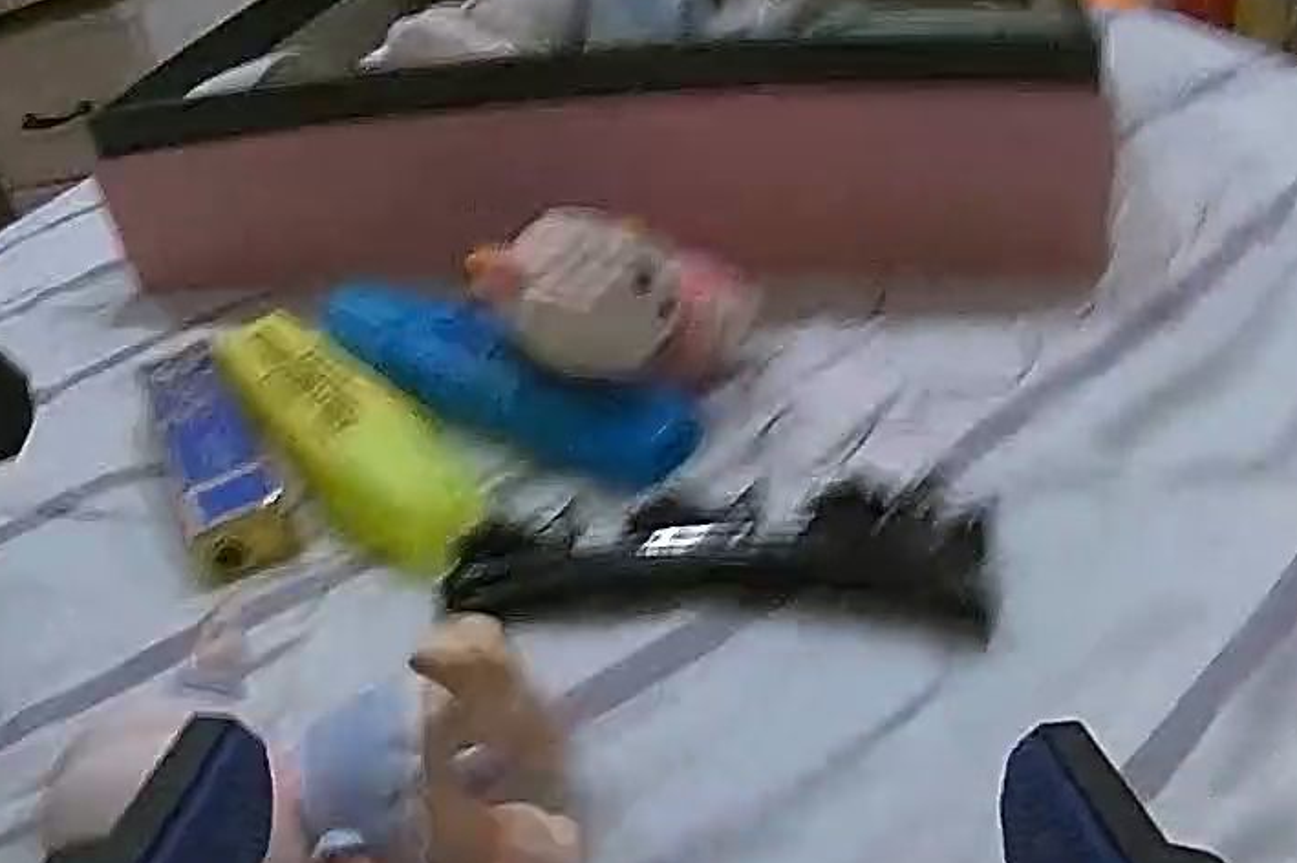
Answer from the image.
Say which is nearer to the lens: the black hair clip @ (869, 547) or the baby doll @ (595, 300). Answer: black hair clip
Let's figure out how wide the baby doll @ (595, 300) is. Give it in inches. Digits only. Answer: 1.3
